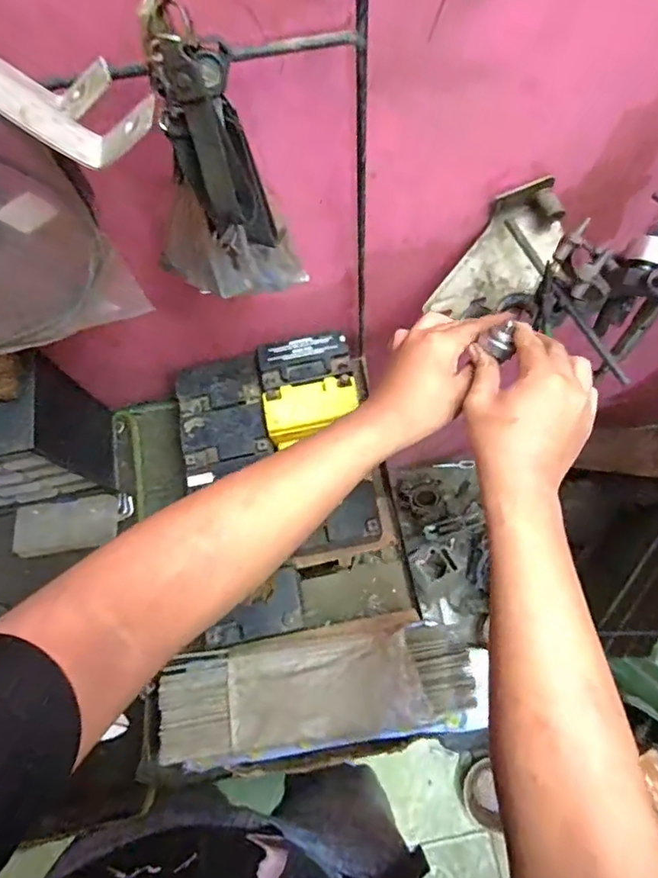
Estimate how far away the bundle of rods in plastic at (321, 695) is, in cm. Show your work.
Edges: (160, 716), (486, 666)
Physical span ≈ 36.9 cm
Apparent span = √((486 − 160)² + (716 − 666)²) = 330 px
Focal length ≈ 540 px
Distance from the camera = focal length × physical span / apparent span = 540 × 36.9 / 330 = 60.4 cm
